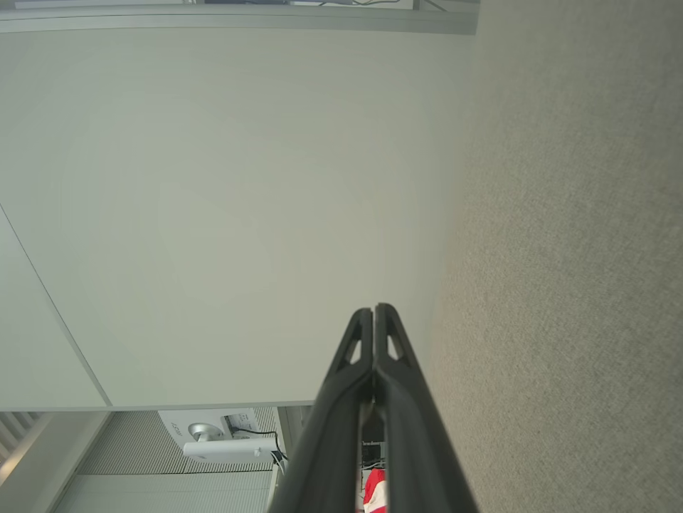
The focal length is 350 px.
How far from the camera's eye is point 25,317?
89.6 centimetres

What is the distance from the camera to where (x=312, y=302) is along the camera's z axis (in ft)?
2.932

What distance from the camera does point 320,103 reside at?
0.687 meters

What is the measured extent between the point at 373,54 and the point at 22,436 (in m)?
3.304

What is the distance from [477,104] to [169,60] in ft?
1.858

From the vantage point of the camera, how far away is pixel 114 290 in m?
0.865

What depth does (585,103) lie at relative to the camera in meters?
0.177

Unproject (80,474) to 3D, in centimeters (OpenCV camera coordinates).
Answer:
(-204.9, 170.5, 272.1)

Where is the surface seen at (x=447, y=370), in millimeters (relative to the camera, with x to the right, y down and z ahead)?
(130, 140, 411)

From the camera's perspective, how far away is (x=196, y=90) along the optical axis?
68.4 centimetres

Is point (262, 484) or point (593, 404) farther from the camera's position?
point (262, 484)

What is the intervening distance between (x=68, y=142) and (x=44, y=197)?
135 millimetres

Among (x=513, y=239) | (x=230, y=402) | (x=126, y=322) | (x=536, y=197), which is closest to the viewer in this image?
(x=536, y=197)

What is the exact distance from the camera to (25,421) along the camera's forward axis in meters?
2.452

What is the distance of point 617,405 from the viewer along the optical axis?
0.491 ft

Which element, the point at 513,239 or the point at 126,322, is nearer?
the point at 513,239

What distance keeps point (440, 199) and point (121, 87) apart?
2.100 feet

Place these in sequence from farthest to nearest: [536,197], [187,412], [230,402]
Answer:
[187,412] → [230,402] → [536,197]

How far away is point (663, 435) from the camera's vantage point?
5.01 inches

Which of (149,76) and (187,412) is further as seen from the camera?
(187,412)

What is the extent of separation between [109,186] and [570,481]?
0.874 m

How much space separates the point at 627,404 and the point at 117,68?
0.837 metres

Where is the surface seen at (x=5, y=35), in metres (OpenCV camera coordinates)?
(-0.565, -0.370, 0.633)
